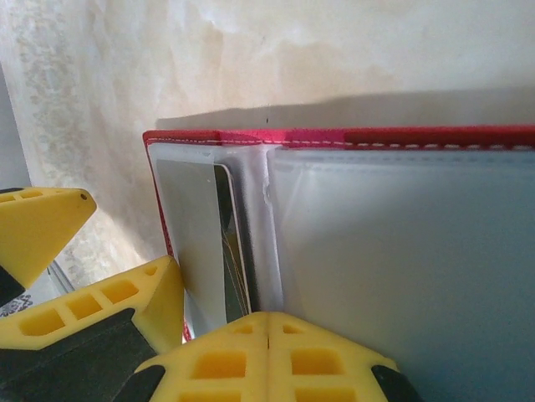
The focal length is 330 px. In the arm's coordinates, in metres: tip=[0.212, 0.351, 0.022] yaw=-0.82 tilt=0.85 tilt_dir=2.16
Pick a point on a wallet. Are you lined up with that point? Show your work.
Wallet: at (387, 236)
Spot straight below the gripper: (299, 310)
Gap right in the image ≈ 0.028 m
Gap up in the image ≈ 0.036 m
Image right, in the arm's axes = (cos(yaw), sin(yaw)) = (cos(-0.82), sin(-0.82)) = (0.682, -0.731)
Image up, in the arm's axes = (-sin(yaw), cos(yaw)) = (0.731, 0.682)
Move = gap right × image right + gap up × image up = 0.028 × (0.682, -0.731) + 0.036 × (0.731, 0.682) = (0.045, 0.004) m
Goal = tip + move = (0.212, 0.351) + (0.045, 0.004) = (0.257, 0.355) m
Distance to move = √(0.045² + 0.004²) = 0.045 m
Lined up (within 0.02 m)? 0.045 ≥ 0.02, so no
